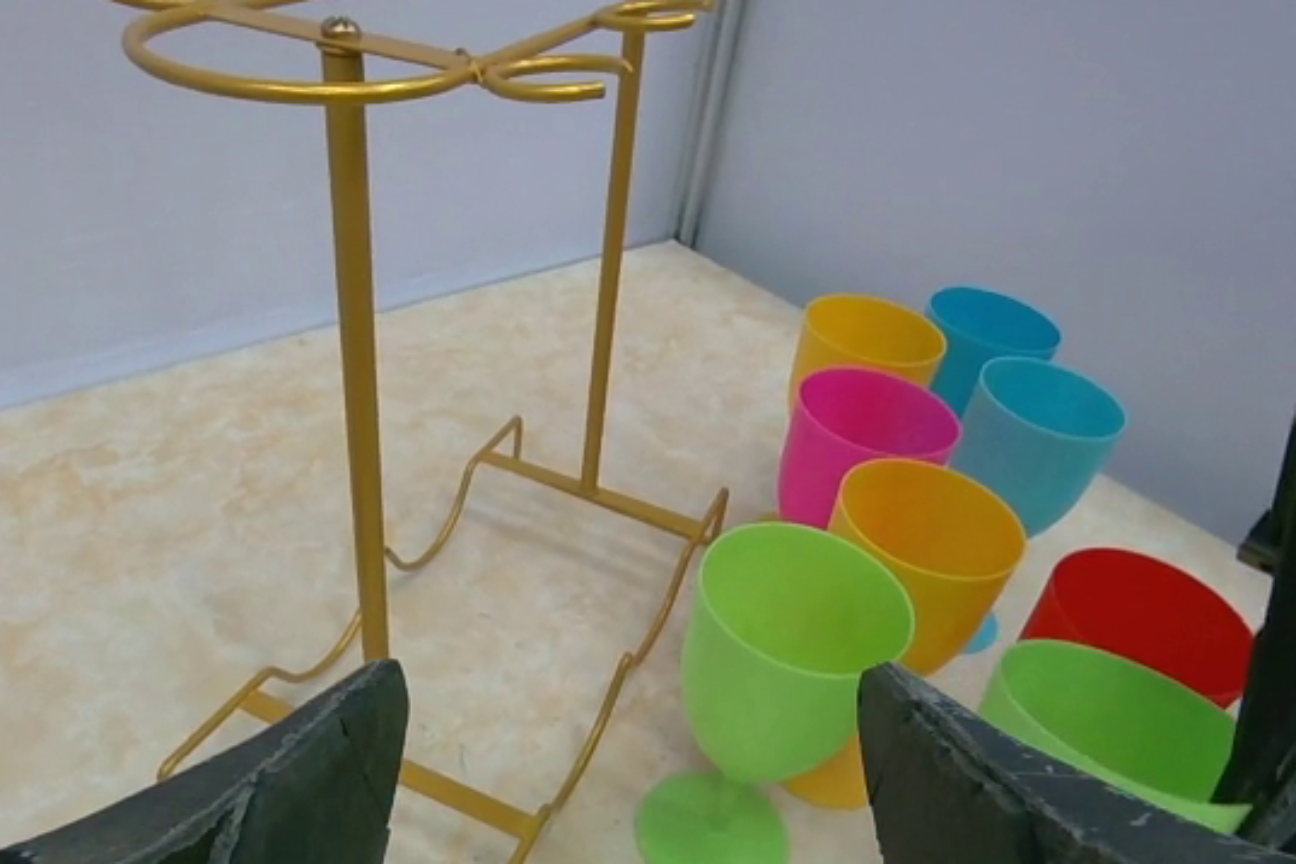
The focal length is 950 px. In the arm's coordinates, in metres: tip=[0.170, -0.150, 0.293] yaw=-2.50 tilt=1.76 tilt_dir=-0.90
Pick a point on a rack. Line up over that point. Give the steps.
Rack: pixel (532, 68)
Spot straight below the gripper: below the picture
Offset right in the picture: about -0.034 m
Offset up in the picture: about 0.149 m
Picture right, in the arm's axes = (cos(yaw), sin(yaw)) = (cos(-2.50), sin(-2.50)) = (-0.801, -0.598)
Picture up, in the arm's axes = (-sin(yaw), cos(yaw)) = (0.598, -0.801)
Move = offset right * picture right + offset up * picture up = -0.034 * (-0.801, -0.598) + 0.149 * (0.598, -0.801) = (0.116, -0.099) m
Target = tip + move = (0.170, -0.150) + (0.116, -0.099) = (0.286, -0.249) m
Length of the move = sqrt(0.116^2 + (-0.099)^2) = 0.153 m
Lined up to begin with (within 0.02 m)? 0.153 >= 0.02, so no
